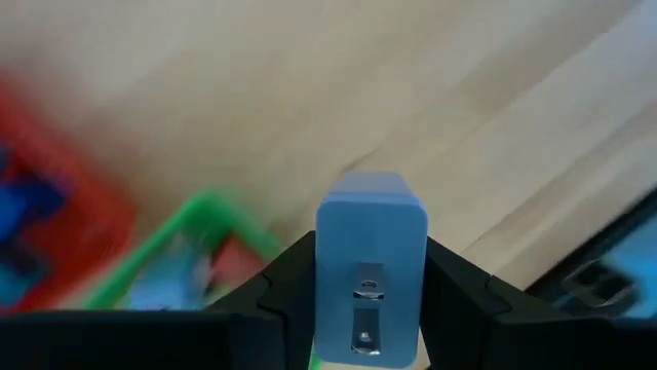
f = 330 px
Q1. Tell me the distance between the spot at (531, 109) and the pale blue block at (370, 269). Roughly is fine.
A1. 12 in.

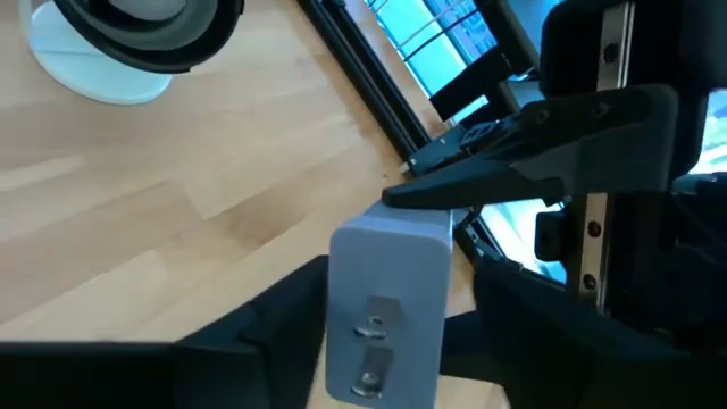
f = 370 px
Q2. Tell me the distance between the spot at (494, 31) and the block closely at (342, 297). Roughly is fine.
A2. 35 in.

